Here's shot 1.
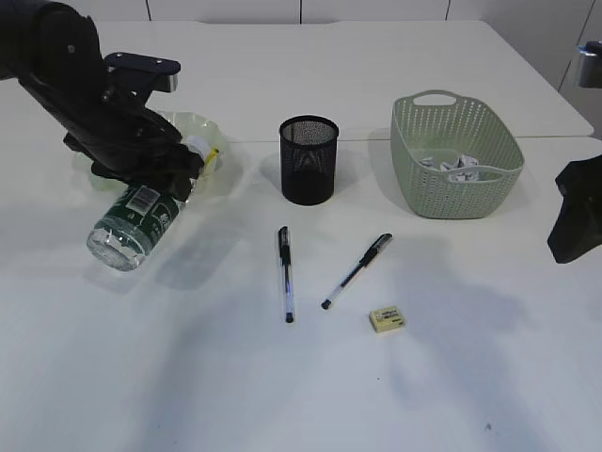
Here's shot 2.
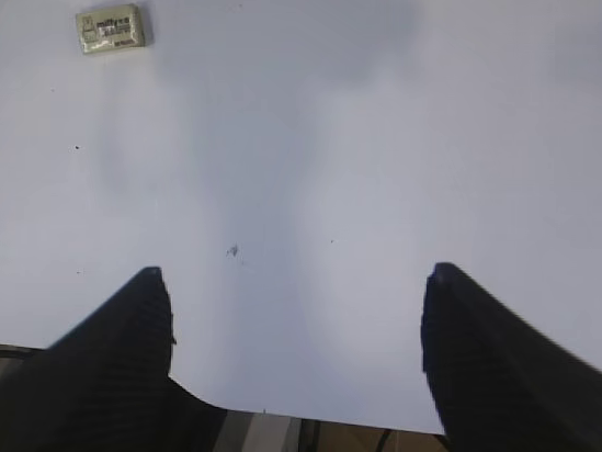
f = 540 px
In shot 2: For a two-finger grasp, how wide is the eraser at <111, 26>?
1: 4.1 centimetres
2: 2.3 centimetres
2
